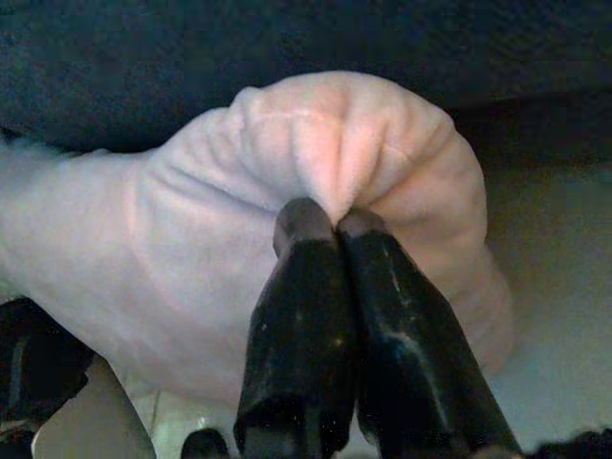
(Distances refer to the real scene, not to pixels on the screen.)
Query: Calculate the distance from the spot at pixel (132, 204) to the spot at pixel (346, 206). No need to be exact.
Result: roughly 12 cm
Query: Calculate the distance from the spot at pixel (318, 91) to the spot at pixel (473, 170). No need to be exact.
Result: roughly 6 cm
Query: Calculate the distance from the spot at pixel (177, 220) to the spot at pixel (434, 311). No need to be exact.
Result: roughly 11 cm
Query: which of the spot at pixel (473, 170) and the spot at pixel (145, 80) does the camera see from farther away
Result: I think the spot at pixel (145, 80).
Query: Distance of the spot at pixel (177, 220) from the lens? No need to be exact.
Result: Roughly 15 cm from the viewpoint.
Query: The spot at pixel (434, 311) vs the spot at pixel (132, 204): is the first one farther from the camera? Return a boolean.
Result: False
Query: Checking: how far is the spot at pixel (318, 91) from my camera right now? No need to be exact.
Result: Maybe 11 cm.
